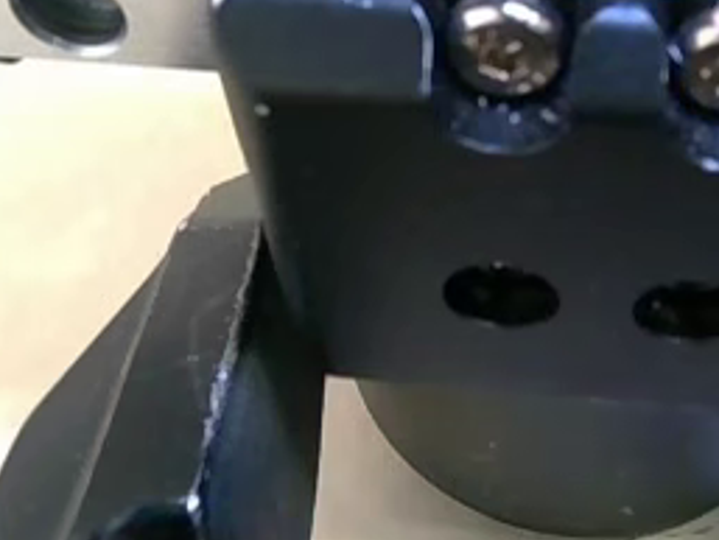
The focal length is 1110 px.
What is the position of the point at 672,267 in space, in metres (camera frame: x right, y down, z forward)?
(0.017, 0.000, 0.060)

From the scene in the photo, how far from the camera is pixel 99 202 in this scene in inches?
4.72

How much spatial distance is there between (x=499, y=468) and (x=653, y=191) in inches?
1.42

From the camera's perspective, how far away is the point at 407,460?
0.333 feet

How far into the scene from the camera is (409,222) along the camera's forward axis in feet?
0.197

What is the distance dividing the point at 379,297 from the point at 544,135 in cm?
1.5

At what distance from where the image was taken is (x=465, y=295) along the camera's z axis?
0.065 meters

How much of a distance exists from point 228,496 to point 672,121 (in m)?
0.032

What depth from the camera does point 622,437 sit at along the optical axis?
7.9cm

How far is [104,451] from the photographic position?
0.064 m

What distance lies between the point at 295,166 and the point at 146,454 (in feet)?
0.059

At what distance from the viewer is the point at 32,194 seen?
0.398ft

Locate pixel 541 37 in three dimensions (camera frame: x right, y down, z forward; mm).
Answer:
(9, -11, 52)

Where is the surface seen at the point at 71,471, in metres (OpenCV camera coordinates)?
(-0.015, 0.011, 0.064)

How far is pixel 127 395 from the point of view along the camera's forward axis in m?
0.067

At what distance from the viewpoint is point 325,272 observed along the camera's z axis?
64 mm
